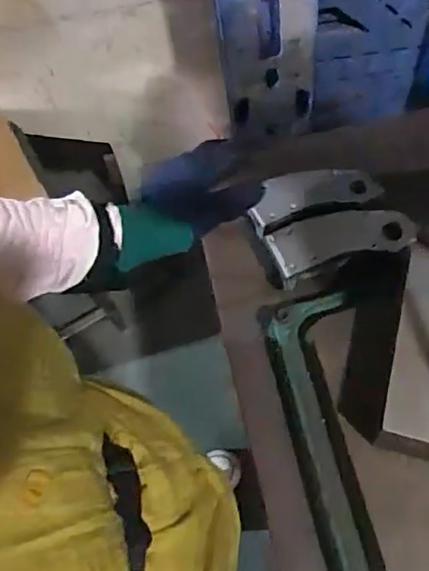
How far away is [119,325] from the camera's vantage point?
1420 mm

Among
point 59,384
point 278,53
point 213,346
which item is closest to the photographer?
point 59,384

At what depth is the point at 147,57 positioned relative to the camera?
0.993 m

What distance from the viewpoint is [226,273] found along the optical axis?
2.306 feet

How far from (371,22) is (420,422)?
75.4 cm

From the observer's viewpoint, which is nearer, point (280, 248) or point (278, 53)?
point (280, 248)

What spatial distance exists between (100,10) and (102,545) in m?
0.851

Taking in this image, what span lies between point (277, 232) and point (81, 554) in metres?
0.457

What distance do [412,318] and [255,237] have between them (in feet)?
0.863

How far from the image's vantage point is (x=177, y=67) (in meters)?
1.073

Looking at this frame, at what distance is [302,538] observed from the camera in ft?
2.024

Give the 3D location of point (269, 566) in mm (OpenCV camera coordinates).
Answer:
(122, 552, 1230)

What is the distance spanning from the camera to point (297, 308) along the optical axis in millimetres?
632

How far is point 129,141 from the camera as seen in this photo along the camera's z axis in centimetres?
121.3

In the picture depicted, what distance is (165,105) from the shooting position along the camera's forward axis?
3.596 ft

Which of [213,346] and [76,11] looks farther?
[213,346]

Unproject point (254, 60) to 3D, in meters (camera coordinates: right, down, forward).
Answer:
(0.063, -0.360, 0.858)

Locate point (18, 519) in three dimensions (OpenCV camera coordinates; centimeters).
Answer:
(-7.4, 8.9, 25.6)

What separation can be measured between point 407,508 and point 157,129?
34.46 inches

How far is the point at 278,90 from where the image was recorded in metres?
0.904

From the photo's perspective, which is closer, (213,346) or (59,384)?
(59,384)

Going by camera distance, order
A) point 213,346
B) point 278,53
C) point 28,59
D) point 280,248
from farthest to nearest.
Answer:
point 213,346 > point 28,59 > point 278,53 > point 280,248

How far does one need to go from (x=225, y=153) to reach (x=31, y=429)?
370mm
